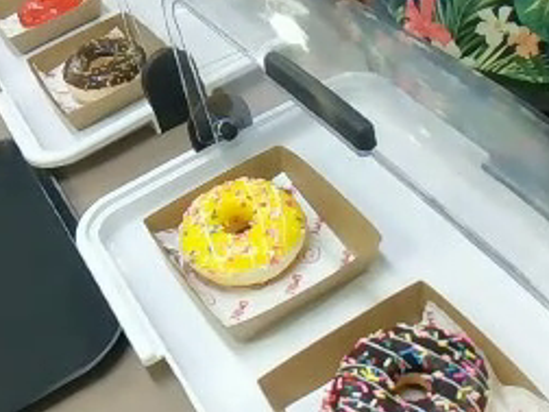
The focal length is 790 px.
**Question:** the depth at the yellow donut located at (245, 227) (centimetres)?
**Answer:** About 58.5 centimetres.

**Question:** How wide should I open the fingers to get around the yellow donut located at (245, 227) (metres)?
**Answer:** It's about 0.094 metres across.

